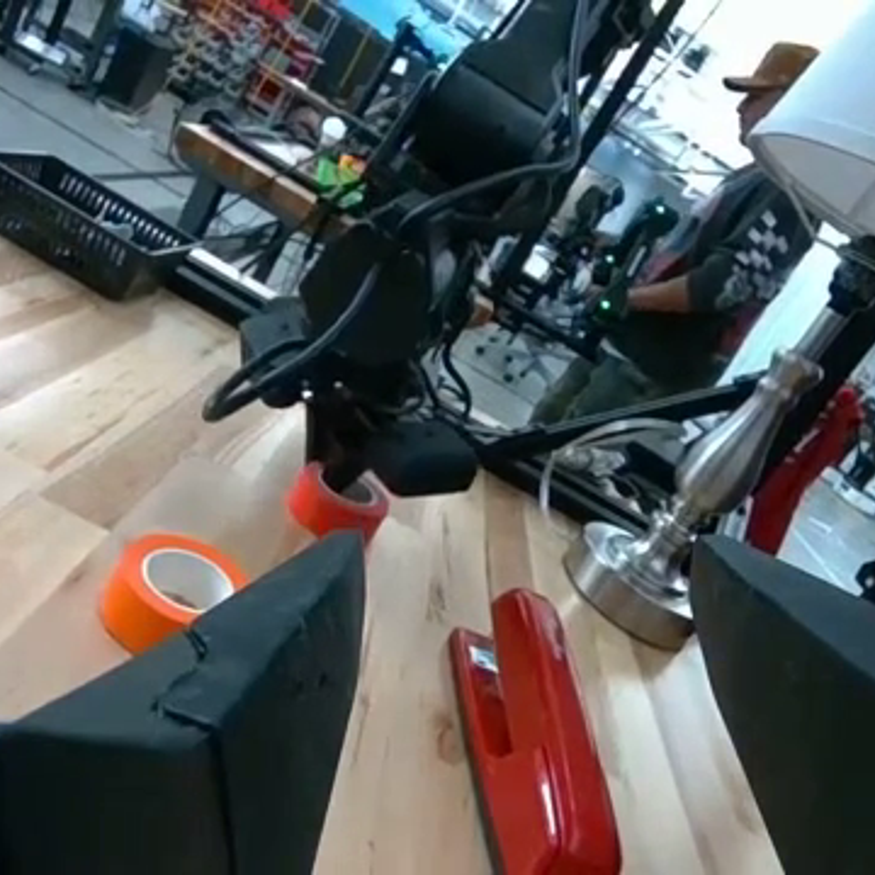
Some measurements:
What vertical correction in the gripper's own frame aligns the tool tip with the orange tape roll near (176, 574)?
down 12.6 centimeters
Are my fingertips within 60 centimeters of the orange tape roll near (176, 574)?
yep
